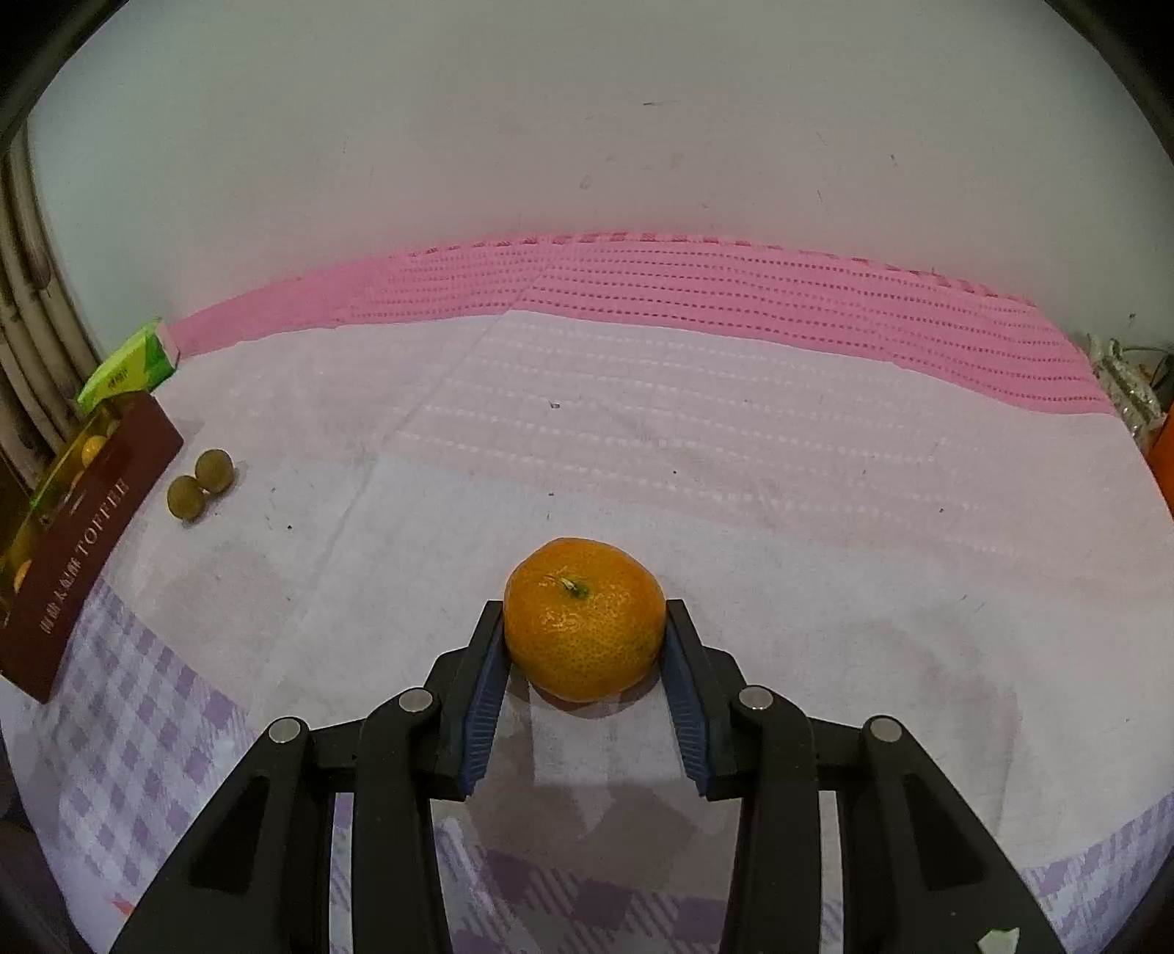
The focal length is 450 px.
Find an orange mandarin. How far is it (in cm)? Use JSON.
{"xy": [585, 630], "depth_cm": 9.9}
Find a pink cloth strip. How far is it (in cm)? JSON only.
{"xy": [661, 287], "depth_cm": 26.8}
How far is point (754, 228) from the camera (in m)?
0.302
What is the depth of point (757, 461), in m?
0.163
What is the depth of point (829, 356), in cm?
20.6
